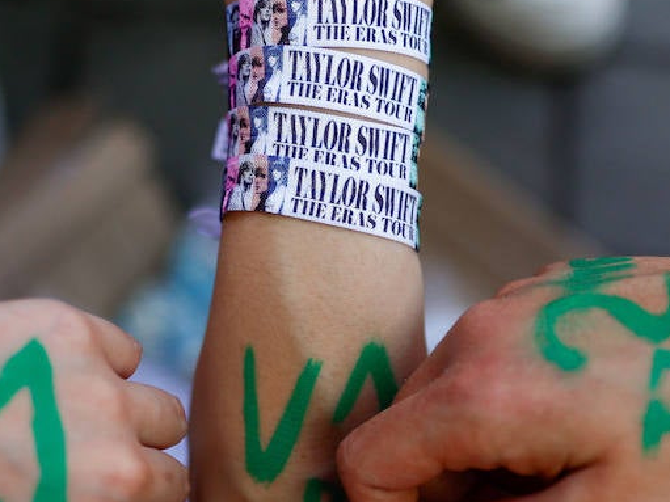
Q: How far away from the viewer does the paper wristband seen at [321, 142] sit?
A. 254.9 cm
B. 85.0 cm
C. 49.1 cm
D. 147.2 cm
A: C. 49.1 cm
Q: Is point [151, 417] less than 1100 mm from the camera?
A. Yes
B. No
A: A. Yes
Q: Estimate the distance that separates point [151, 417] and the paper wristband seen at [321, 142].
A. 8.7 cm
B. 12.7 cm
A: A. 8.7 cm
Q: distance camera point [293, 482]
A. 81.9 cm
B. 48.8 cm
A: B. 48.8 cm
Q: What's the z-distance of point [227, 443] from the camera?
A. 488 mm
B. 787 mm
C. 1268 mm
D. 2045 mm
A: A. 488 mm
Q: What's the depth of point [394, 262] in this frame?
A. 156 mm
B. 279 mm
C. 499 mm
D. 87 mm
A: C. 499 mm
